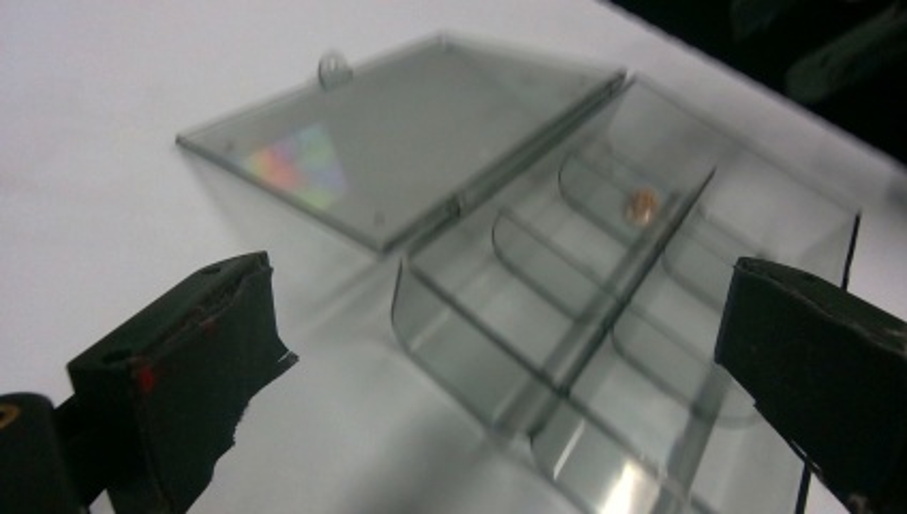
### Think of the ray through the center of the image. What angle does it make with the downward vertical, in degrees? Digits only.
40

